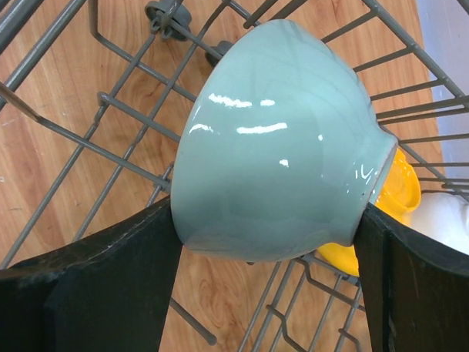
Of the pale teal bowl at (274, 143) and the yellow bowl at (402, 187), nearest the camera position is the pale teal bowl.
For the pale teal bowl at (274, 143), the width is 7.0 centimetres.
